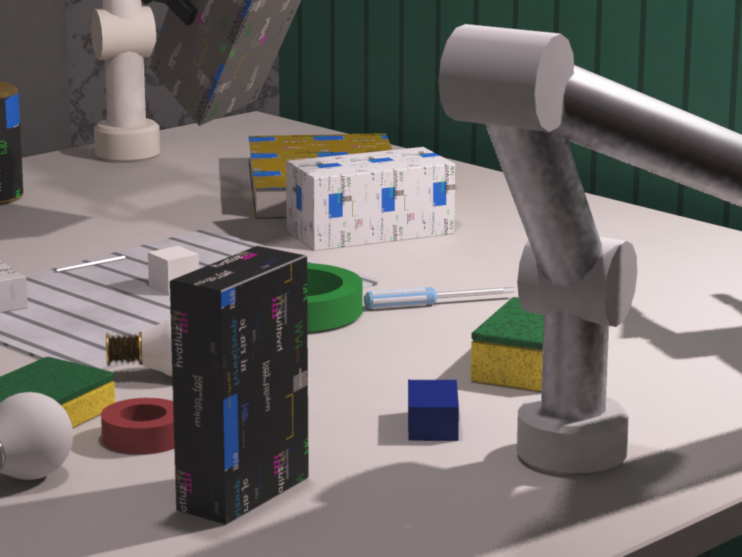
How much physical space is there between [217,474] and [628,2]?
898 mm

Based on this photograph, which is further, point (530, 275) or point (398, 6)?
point (398, 6)

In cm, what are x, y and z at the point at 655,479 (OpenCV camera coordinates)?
(18.5, 13.1, 132.0)

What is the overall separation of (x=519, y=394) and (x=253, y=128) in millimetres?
872

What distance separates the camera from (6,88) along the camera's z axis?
1.945 m

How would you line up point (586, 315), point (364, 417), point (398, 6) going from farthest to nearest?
point (398, 6)
point (364, 417)
point (586, 315)

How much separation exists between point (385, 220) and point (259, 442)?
1.942ft

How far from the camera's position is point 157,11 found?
538.8 centimetres

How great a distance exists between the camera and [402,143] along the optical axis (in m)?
2.249

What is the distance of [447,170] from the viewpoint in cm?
184.2

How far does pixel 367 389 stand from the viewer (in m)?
1.477

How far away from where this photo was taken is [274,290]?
4.107ft

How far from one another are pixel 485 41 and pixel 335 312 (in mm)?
477

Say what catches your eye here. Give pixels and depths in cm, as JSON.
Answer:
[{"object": "box", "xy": [240, 382], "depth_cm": 123.7}]

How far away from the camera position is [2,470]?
1.289 meters

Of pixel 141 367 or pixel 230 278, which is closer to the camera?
pixel 230 278

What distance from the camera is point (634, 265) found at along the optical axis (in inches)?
52.00

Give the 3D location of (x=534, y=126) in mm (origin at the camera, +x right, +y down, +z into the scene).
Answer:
(93, -87, 1157)
